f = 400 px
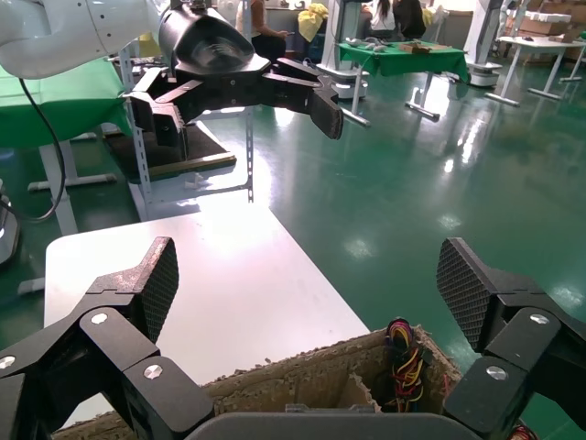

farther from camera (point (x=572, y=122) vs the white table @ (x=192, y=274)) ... Point (x=572, y=122).
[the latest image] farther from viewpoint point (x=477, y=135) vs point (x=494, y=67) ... Point (x=494, y=67).
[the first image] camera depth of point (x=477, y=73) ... 4.86 metres.
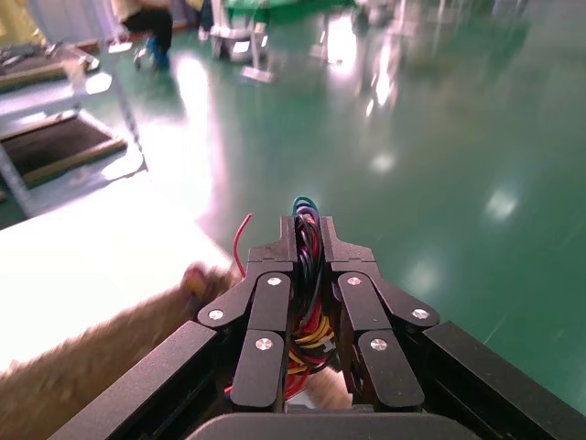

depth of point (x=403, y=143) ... 2.51 metres.
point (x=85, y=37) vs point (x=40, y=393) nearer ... Point (x=40, y=393).
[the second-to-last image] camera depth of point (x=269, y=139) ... 3.37 metres.
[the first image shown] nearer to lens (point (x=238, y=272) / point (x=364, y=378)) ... Point (x=364, y=378).
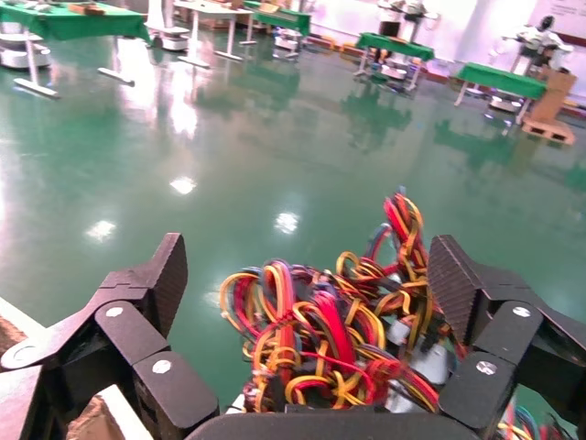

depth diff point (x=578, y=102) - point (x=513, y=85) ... 0.89 metres.
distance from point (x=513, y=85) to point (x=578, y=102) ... 1.73 metres.
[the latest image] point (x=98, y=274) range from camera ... 1.77 metres.
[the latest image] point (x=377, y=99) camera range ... 4.97 metres.
